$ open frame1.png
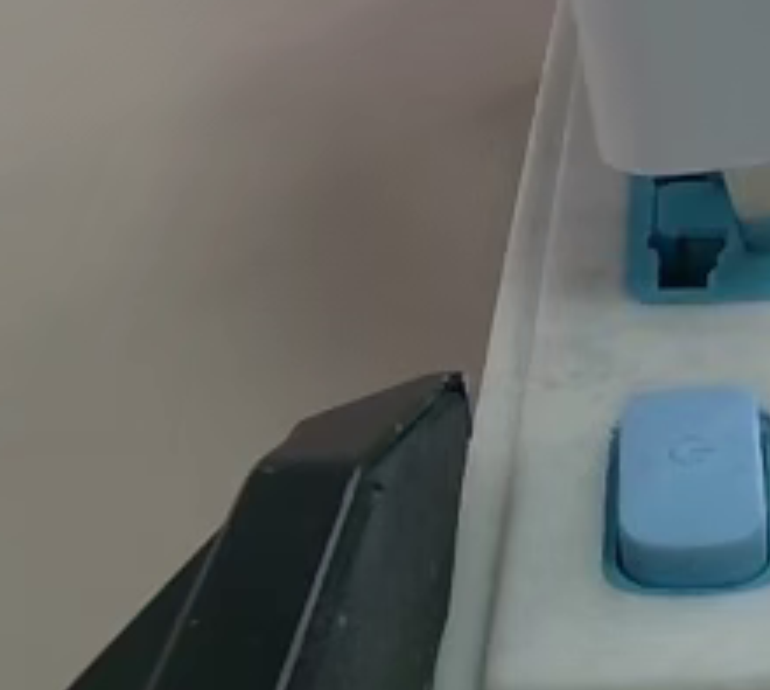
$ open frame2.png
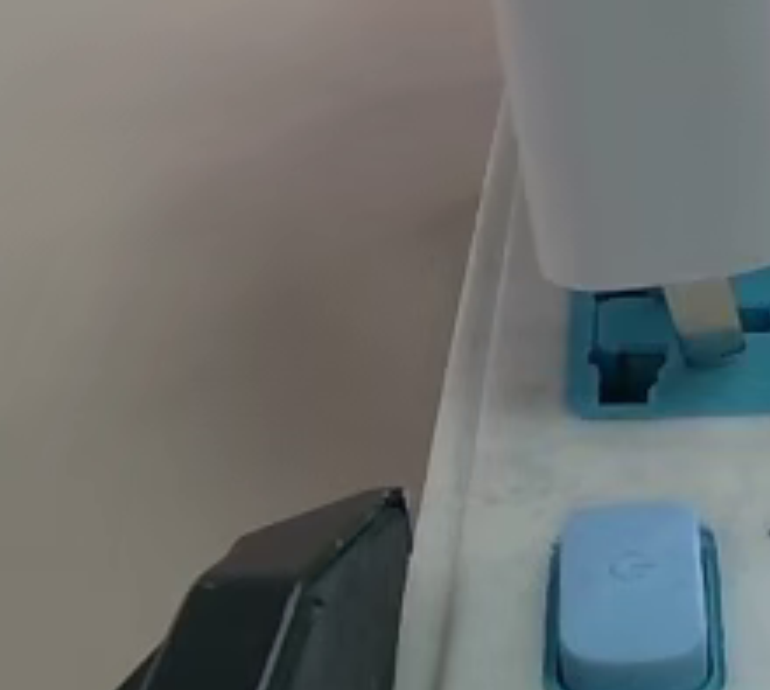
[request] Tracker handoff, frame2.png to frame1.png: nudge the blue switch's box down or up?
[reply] up
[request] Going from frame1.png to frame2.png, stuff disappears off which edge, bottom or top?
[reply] bottom
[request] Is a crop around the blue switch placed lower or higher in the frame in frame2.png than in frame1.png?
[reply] lower
